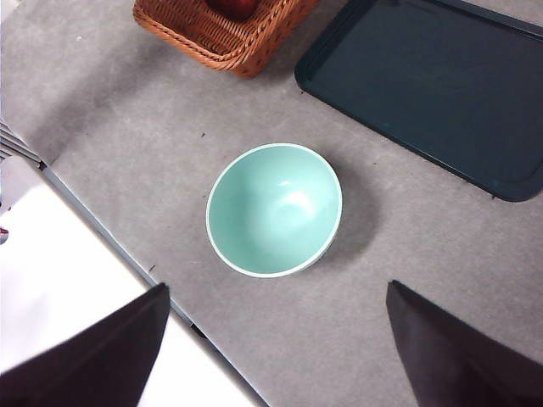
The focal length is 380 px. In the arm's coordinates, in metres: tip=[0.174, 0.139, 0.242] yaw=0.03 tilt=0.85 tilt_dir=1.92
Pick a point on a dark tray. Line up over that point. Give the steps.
Dark tray: at (441, 86)
Going straight down, the gripper lands at: (365, 346)
Gap right in the image ≈ 0.093 m
Gap up in the image ≈ 0.233 m
Image right, in the arm's axes = (cos(yaw), sin(yaw)) = (cos(0.03), sin(0.03)) = (1.000, 0.030)
Image up, in the arm's axes = (-sin(yaw), cos(yaw)) = (-0.030, 1.000)
Move = gap right × image right + gap up × image up = 0.093 × (1.000, 0.030) + 0.233 × (-0.030, 1.000) = (0.086, 0.236) m
Target = tip + move = (0.174, 0.139) + (0.086, 0.236) = (0.260, 0.375) m
Length of the move = √(0.086² + 0.236²) = 0.251 m
Lined up to begin with (within 0.02 m)? 0.251 ≥ 0.02, so no
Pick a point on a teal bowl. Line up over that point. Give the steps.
Teal bowl: at (274, 209)
Going straight down, the gripper lands at: (365, 346)
Gap right in the image ≈ -0.077 m
Gap up in the image ≈ 0.128 m
Image right, in the arm's axes = (cos(yaw), sin(yaw)) = (cos(0.03), sin(0.03)) = (1.000, 0.030)
Image up, in the arm's axes = (-sin(yaw), cos(yaw)) = (-0.030, 1.000)
Move = gap right × image right + gap up × image up = -0.077 × (1.000, 0.030) + 0.128 × (-0.030, 1.000) = (-0.081, 0.126) m
Target = tip + move = (0.174, 0.139) + (-0.081, 0.126) = (0.093, 0.265) m
Length of the move = √((-0.081)² + 0.126²) = 0.150 m
Lined up to begin with (within 0.02 m)? 0.150 ≥ 0.02, so no
